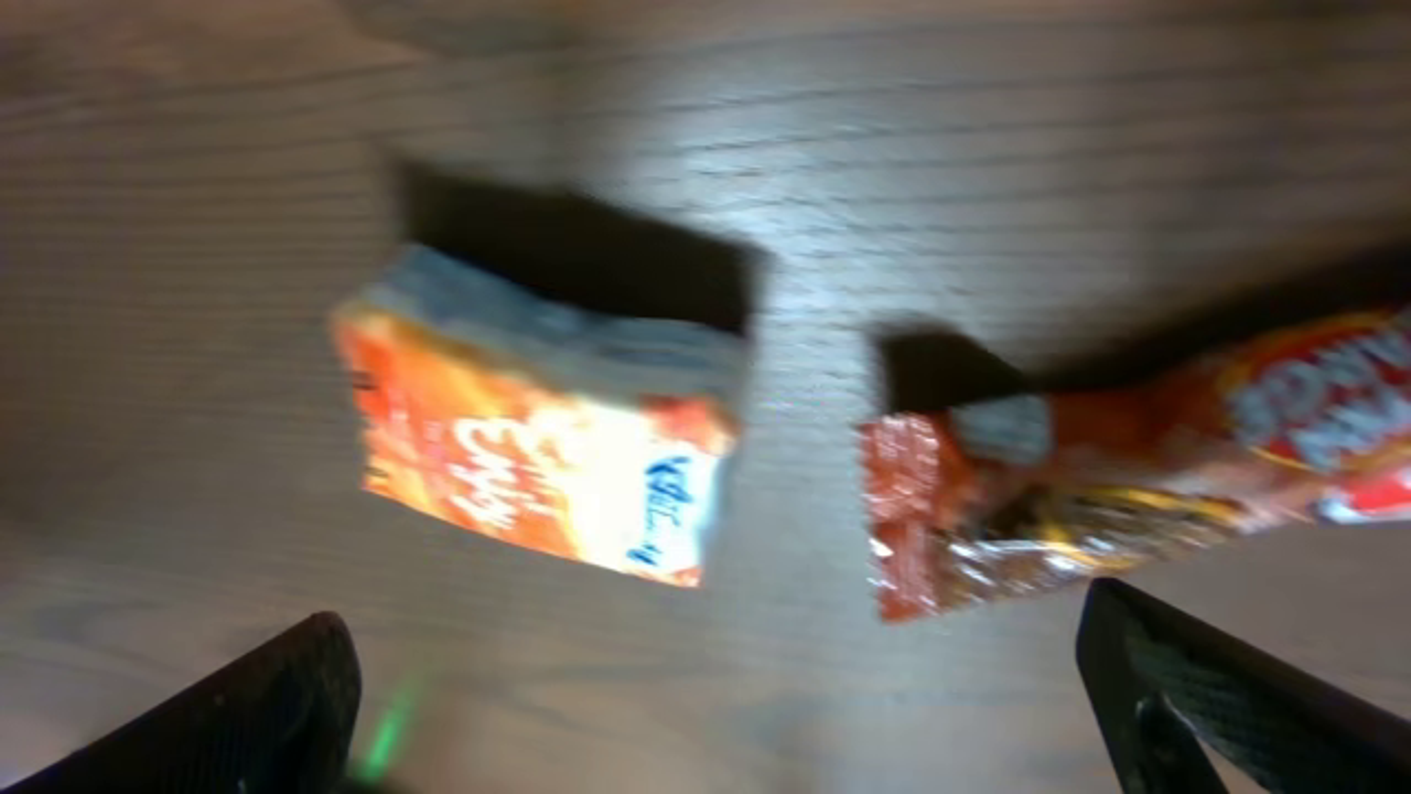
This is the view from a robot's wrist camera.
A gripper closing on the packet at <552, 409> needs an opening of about 0.046m.
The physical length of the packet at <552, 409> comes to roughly 0.067m.
